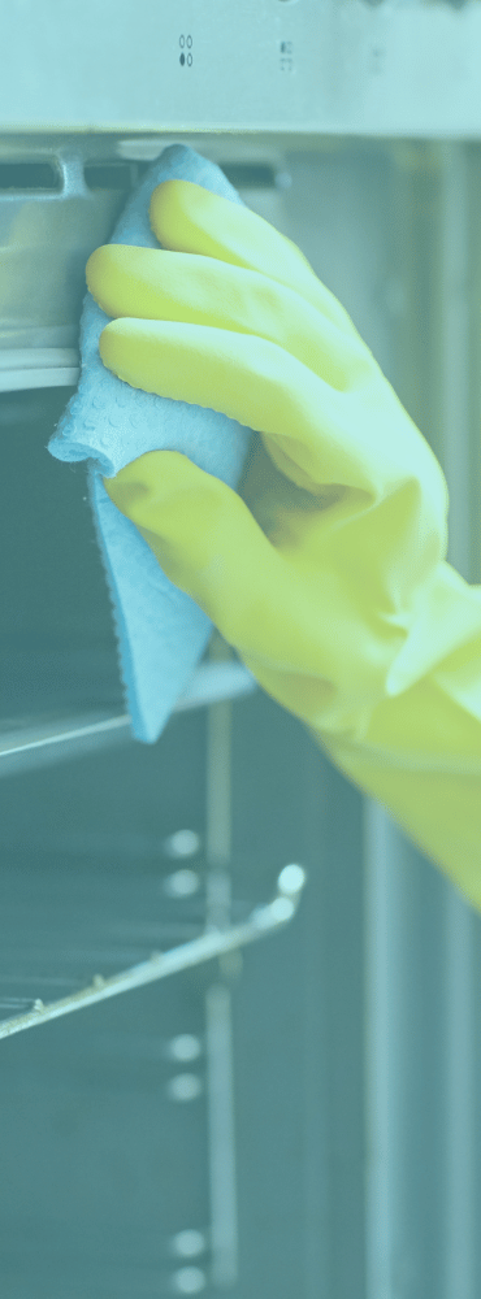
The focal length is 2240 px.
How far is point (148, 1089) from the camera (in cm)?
91.4
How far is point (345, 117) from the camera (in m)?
0.736
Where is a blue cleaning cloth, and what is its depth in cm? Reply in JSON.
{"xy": [121, 441], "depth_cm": 64.6}
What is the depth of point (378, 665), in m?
0.707
